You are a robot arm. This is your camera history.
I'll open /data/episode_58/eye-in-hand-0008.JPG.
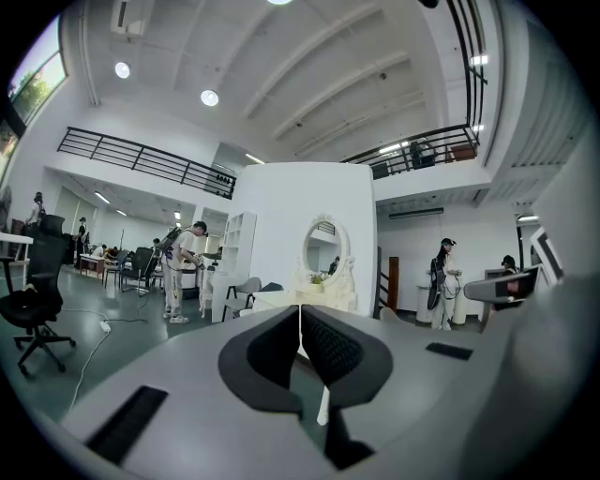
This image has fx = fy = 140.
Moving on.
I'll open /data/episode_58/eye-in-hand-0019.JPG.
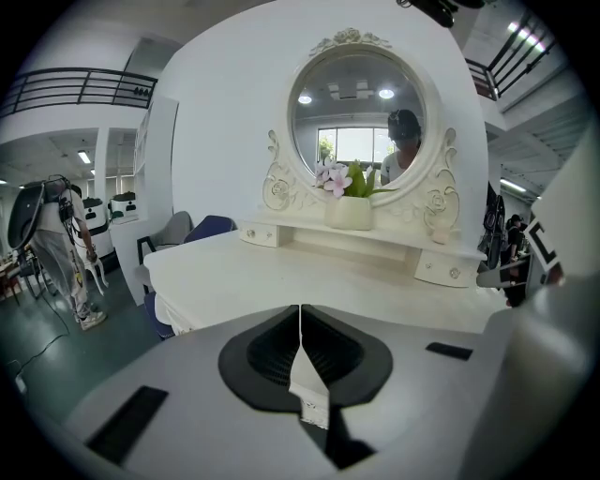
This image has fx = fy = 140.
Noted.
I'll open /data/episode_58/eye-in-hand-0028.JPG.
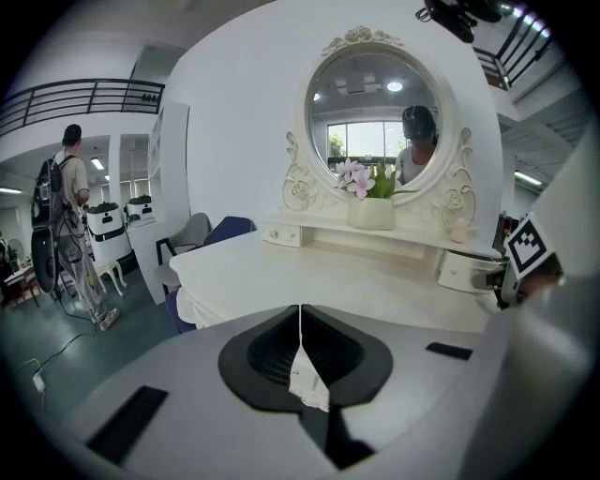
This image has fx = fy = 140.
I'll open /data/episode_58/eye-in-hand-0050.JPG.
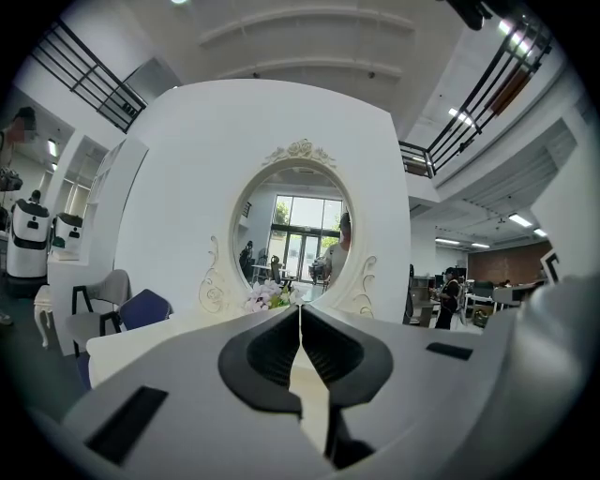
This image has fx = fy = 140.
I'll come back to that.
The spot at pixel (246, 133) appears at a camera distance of 2 ft.
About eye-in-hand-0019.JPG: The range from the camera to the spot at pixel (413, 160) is 1 ft.
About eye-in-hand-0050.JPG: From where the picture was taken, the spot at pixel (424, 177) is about 6 ft away.
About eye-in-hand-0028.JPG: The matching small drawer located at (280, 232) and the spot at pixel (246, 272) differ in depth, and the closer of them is the spot at pixel (246, 272).
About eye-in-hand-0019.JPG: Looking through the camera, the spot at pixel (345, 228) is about 1 ft away.
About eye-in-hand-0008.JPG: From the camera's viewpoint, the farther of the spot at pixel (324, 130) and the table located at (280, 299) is the spot at pixel (324, 130).
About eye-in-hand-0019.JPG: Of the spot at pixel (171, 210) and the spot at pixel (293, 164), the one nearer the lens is the spot at pixel (293, 164).
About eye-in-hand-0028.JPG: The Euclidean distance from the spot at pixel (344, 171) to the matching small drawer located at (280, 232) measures 1 ft.
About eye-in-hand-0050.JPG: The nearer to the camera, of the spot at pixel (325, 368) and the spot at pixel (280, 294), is the spot at pixel (325, 368).
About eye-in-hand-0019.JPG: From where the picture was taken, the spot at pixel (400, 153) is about 1 ft away.
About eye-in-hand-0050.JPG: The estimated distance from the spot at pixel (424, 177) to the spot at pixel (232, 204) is 10 ft.
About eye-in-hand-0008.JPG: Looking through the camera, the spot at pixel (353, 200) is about 4 ft away.
